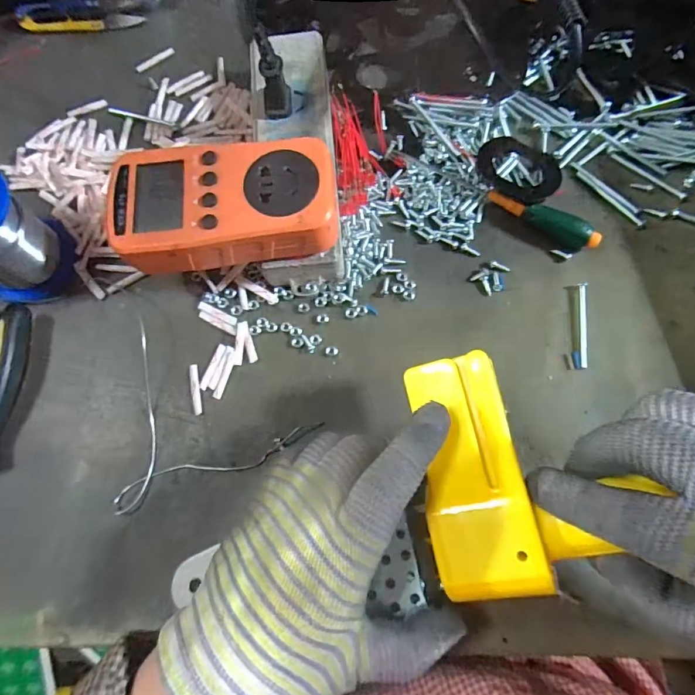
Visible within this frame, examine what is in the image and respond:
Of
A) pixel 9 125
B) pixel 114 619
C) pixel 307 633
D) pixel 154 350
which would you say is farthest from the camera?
pixel 9 125

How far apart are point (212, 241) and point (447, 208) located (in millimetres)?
162

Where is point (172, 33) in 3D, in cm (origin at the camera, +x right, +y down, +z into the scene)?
(-13.9, -24.9, 34.3)

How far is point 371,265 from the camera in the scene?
0.945ft

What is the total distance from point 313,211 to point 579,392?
0.631 ft

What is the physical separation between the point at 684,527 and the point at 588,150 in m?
0.268

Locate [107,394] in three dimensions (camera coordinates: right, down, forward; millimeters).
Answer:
(-151, 30, 272)

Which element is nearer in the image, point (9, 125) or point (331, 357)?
point (331, 357)

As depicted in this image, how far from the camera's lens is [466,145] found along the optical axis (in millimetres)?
309

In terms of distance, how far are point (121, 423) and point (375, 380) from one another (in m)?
0.159

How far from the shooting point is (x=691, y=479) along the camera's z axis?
0.492 ft

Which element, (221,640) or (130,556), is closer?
(221,640)

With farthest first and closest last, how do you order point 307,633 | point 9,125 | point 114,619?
point 9,125 → point 114,619 → point 307,633

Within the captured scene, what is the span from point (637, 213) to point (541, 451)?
17.9cm

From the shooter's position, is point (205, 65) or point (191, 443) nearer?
point (191, 443)

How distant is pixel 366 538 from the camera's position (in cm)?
16.9

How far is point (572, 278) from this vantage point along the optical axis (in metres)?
0.285

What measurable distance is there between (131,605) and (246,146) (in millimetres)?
261

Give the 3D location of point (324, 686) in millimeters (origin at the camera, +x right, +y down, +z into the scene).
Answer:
(-10, 141, 179)

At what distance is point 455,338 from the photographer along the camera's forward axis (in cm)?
28.4

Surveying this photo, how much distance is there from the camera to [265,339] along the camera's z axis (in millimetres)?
280

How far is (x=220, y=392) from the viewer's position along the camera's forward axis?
27.2 centimetres

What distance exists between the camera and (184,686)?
173 millimetres
